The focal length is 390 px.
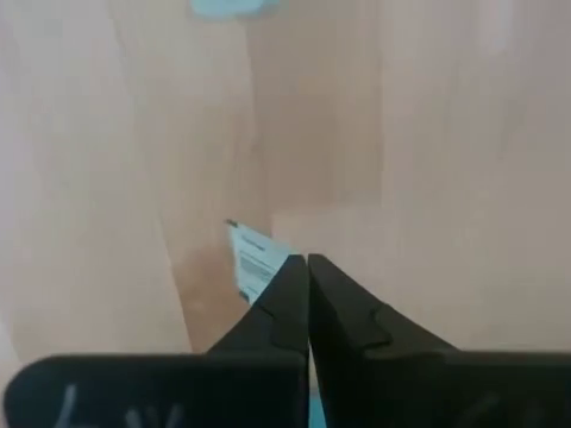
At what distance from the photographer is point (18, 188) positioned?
0.145 meters

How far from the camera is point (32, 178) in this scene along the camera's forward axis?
144 mm

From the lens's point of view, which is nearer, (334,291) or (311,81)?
(334,291)

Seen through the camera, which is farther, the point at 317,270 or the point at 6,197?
the point at 6,197

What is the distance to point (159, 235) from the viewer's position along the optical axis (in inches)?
6.08

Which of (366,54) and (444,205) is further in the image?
(444,205)

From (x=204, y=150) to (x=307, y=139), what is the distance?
3.8 cm

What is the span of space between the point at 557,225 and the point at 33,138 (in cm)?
20.3

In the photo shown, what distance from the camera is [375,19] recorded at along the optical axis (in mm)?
127

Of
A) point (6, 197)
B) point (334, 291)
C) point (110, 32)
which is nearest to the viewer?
point (334, 291)

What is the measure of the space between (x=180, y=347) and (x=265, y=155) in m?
0.099

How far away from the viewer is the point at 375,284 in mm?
164

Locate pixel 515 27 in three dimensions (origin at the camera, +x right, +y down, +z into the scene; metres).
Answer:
(0.074, -0.060, 0.130)

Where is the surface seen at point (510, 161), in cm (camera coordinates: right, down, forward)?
(8.2, -1.9, 14.6)

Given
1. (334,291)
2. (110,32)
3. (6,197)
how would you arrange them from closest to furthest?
1. (334,291)
2. (110,32)
3. (6,197)

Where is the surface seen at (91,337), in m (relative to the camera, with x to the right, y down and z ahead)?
(-0.090, 0.057, 0.172)

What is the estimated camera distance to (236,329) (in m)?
0.065

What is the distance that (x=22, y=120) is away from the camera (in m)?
0.136

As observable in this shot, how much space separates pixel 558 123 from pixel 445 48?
50 mm

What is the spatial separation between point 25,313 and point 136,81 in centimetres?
11.9

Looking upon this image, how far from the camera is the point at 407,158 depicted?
0.475 ft

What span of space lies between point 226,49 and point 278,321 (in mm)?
99

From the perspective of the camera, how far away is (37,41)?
0.415 ft
